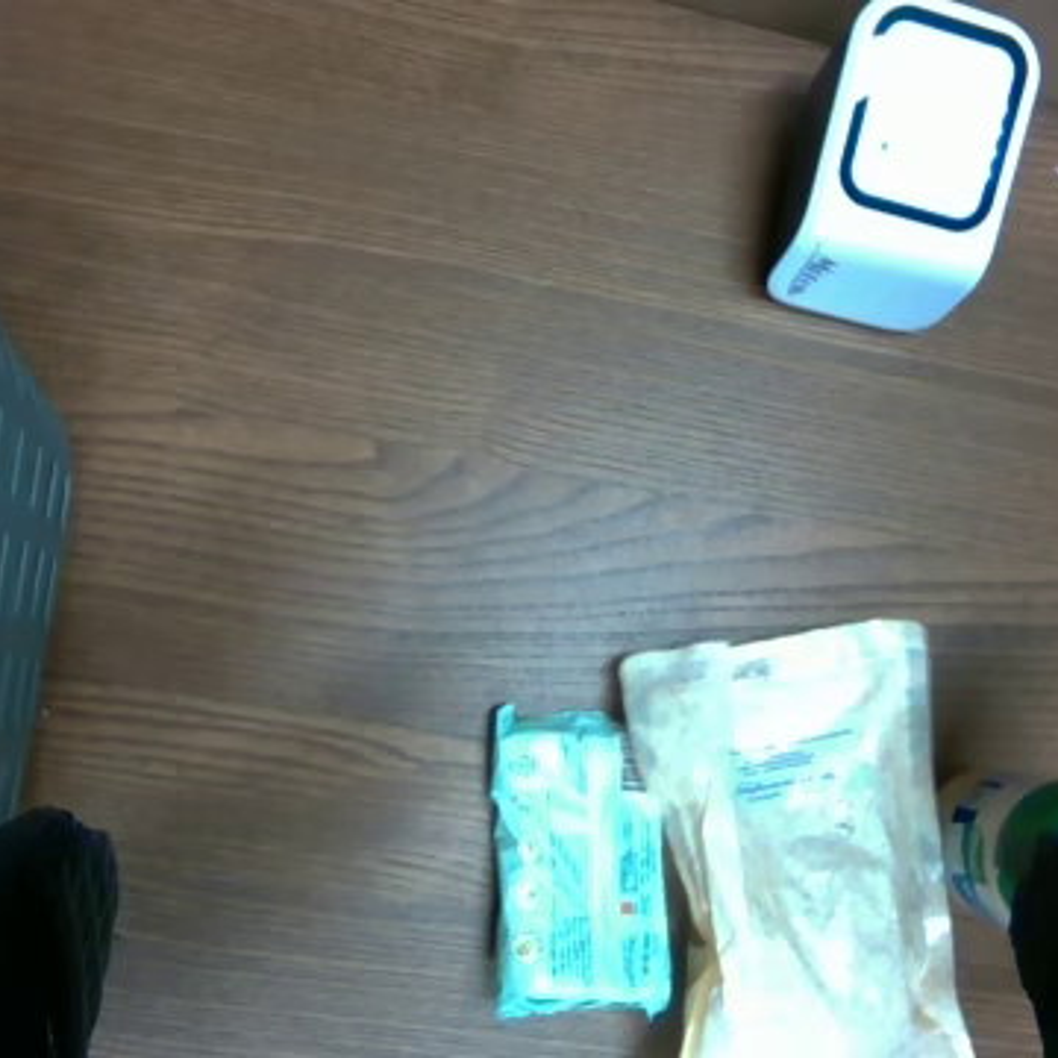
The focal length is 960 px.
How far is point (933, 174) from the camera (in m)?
0.417
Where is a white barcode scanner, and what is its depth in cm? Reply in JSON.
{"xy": [921, 98], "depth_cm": 41.4}
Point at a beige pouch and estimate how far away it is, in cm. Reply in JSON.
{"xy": [783, 721], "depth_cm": 42.3}
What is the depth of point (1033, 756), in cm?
46.2
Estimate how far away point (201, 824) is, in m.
0.395
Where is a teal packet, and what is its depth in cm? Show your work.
Position in the image: (583, 953)
Opposite edges: (496, 863), (658, 858)
Size in pixels = √((658 - 496)² + (863 - 858)²) = 162 px
Real size ≈ 6.7 cm
Depth = focal length × real size / size in pixels = 960 × 6.7 / 162 = 39.7 cm
